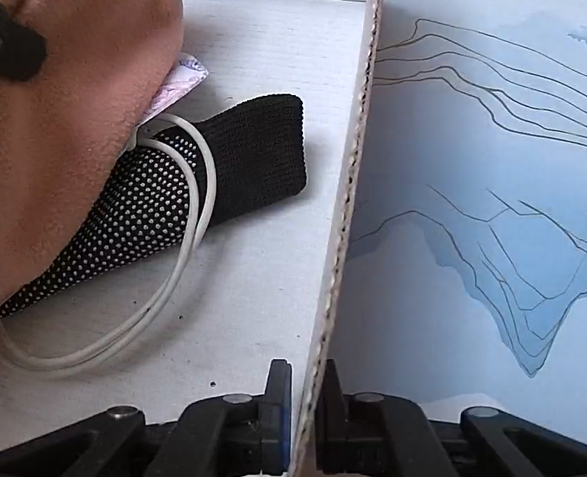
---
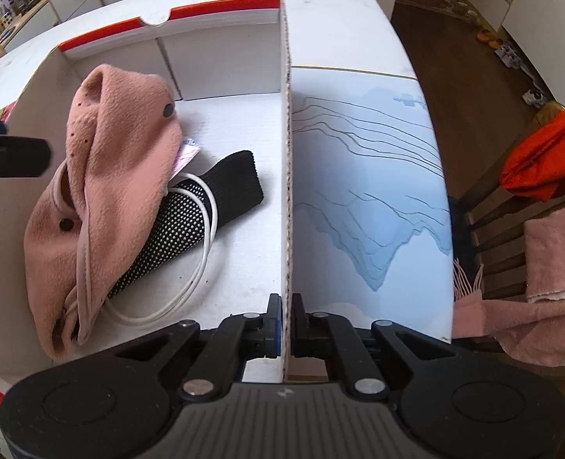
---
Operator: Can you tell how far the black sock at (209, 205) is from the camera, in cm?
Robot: The camera sees the black sock at (209, 205) at a depth of 17.2 cm.
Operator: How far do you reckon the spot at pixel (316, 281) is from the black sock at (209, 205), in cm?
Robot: As the crow flies, the spot at pixel (316, 281) to the black sock at (209, 205) is 8.0 cm.
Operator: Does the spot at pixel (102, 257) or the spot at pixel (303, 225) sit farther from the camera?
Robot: In this photo, of the spot at pixel (102, 257) and the spot at pixel (303, 225), the more distant one is the spot at pixel (303, 225).
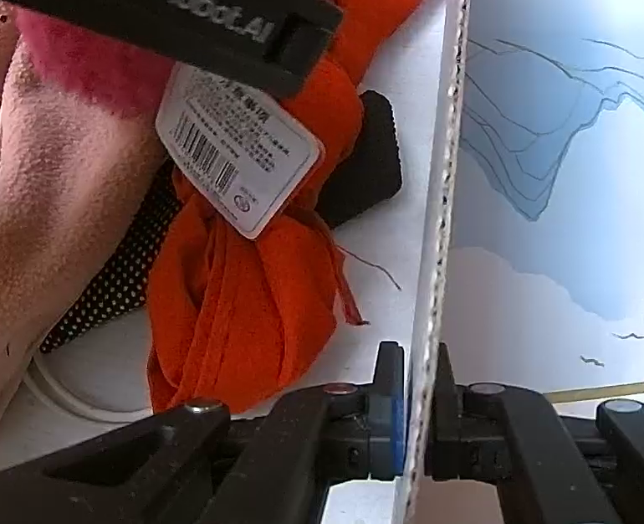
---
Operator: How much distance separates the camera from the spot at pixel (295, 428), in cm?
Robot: Measured from the camera, the spot at pixel (295, 428) is 8.7 cm away.
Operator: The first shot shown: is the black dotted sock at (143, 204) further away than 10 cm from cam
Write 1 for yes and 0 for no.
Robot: 1
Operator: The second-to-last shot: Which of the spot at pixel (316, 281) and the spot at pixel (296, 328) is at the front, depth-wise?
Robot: Between the spot at pixel (316, 281) and the spot at pixel (296, 328), the one closer to the camera is the spot at pixel (296, 328).
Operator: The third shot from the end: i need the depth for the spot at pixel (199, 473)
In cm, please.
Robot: The spot at pixel (199, 473) appears at a camera distance of 6.9 cm.
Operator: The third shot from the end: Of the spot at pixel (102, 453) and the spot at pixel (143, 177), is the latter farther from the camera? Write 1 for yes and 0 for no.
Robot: 1
